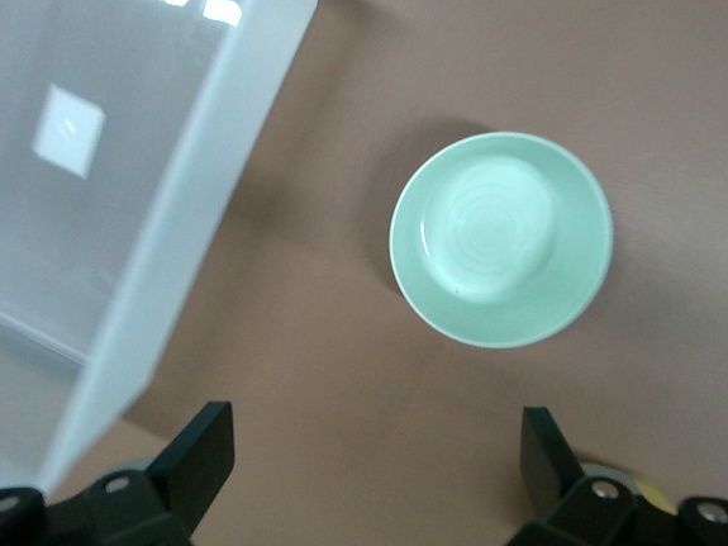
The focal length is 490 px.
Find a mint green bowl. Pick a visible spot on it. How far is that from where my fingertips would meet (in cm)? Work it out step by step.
Where the fingertips would meet: pixel (378, 433), depth ~ 16.4 cm
Mint green bowl: pixel (502, 241), depth ~ 31.1 cm
Ahead = object depth - fingertip depth = 31.1 - 16.4 = 14.7 cm
Right of the fingertips ~ 6.9 cm
Down from the fingertips ~ -6.6 cm
Distance = sqrt(ahead**2 + right**2 + down**2) = sqrt(14.7**2 + 6.9**2 + (-6.6)**2) = 17.5 cm
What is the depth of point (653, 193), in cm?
30.1
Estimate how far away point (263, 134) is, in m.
0.305
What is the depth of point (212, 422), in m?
0.135
